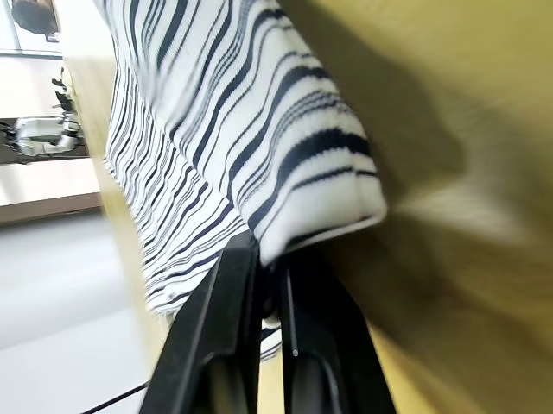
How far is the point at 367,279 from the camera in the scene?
0.242 feet

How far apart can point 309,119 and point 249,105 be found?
0.081ft

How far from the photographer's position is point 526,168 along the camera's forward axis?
0.042 metres

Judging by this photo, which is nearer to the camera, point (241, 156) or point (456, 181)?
point (456, 181)

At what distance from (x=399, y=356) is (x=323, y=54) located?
0.084 m

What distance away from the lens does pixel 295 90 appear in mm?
67

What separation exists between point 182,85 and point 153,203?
4.67 inches

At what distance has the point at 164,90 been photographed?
0.385ft

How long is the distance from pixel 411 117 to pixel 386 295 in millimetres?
45

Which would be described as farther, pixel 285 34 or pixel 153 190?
pixel 153 190

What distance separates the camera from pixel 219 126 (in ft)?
0.316

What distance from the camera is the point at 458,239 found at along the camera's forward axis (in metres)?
0.053

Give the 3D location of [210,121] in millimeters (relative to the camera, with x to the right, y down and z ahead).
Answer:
(-26, -38, 100)

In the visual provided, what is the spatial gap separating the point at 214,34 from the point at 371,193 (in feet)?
0.234

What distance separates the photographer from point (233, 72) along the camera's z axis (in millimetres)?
82

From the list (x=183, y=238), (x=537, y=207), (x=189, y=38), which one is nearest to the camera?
(x=537, y=207)

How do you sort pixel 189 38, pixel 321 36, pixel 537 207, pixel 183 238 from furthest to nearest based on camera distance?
pixel 183 238 > pixel 189 38 > pixel 321 36 > pixel 537 207

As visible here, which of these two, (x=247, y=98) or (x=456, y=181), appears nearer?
(x=456, y=181)

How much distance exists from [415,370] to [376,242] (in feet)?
0.123

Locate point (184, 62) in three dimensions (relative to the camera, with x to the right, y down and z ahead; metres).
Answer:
(-0.035, -0.060, 0.099)

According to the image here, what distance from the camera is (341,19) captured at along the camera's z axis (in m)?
0.062

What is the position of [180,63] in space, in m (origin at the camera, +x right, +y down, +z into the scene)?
(-0.038, -0.061, 0.101)

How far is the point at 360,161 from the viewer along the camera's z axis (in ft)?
0.202
